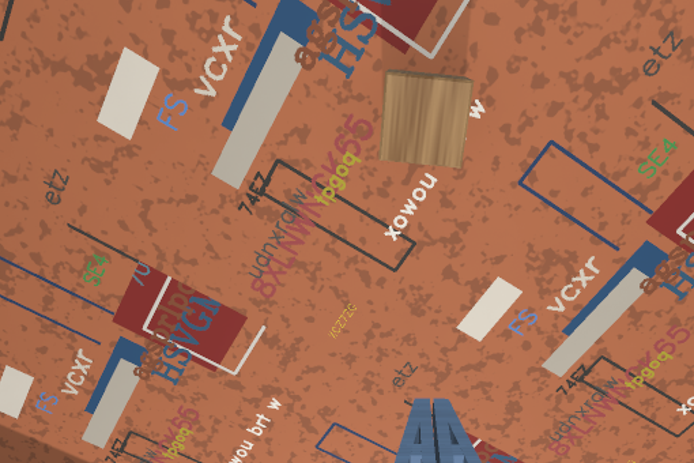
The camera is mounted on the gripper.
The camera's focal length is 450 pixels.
Getting the TCP in line with pixel (129, 98) takes 5.9 inches left and 2.5 inches up.
Measured left/right from the fingertips, pixel (159, 104) sits 5.3 inches left.
To line the gripper up with pixel (312, 305), it needs to move 2.5 inches left.
